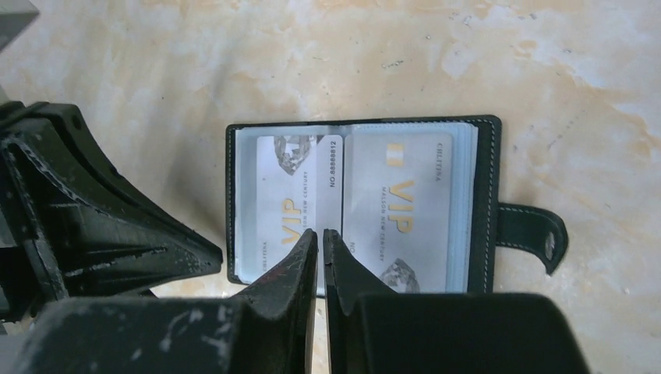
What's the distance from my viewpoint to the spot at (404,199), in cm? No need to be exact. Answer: I'd estimate 17 centimeters.
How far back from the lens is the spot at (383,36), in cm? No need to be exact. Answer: 18 centimeters or so.
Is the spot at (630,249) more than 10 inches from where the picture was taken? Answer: no
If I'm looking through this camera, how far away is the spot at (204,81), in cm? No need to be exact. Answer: Somewhere near 23 centimeters.
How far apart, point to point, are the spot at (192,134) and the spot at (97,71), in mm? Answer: Around 115 millimeters.
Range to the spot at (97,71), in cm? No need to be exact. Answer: That's 27 centimeters.
